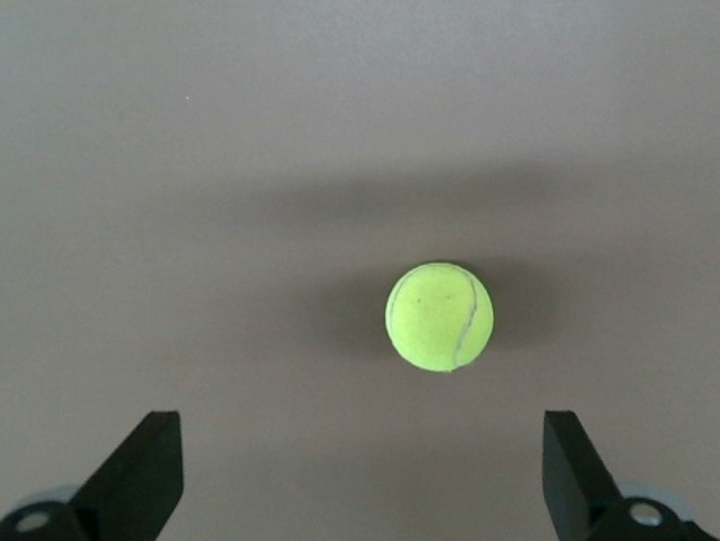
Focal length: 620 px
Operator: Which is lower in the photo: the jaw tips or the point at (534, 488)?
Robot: the point at (534, 488)
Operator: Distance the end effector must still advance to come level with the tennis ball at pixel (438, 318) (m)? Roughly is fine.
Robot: 0.19 m
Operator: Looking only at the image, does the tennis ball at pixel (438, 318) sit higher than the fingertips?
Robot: yes
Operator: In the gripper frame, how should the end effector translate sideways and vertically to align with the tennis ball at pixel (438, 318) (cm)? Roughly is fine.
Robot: right by 3 cm, down by 3 cm
